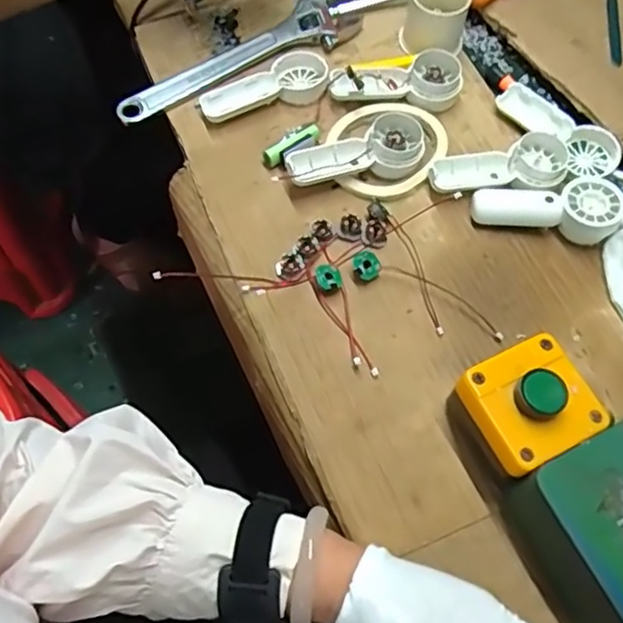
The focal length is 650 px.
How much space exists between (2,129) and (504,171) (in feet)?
2.018

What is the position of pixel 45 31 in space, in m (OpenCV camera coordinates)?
(-0.286, -0.302, 0.696)

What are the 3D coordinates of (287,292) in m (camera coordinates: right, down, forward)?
(-0.017, -0.014, 0.470)

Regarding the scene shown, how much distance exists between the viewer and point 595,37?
1.919ft

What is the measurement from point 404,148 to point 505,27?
185 millimetres

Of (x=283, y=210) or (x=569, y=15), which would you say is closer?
(x=283, y=210)

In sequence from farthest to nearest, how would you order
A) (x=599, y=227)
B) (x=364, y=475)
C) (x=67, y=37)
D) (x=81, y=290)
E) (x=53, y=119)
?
(x=81, y=290) → (x=53, y=119) → (x=67, y=37) → (x=599, y=227) → (x=364, y=475)

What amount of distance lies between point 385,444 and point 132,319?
0.865 metres

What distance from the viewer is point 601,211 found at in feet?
1.580

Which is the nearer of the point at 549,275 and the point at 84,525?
the point at 84,525

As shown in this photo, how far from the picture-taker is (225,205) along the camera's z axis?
504mm

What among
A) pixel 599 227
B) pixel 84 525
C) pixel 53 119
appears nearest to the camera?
pixel 84 525

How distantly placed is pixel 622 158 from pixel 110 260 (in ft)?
3.038

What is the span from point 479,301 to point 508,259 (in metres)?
0.046

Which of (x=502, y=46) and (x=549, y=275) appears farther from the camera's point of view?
(x=502, y=46)

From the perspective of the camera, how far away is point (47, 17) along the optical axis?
67.5 cm

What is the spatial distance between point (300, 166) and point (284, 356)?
0.150 metres

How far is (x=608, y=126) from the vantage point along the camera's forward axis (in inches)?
21.15

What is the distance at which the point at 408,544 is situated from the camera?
39.8 centimetres

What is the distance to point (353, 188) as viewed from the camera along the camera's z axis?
1.665 ft

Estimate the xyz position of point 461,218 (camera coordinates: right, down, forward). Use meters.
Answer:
(0.117, -0.073, 0.504)

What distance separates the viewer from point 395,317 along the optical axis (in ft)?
1.535

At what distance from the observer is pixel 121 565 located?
1.123ft
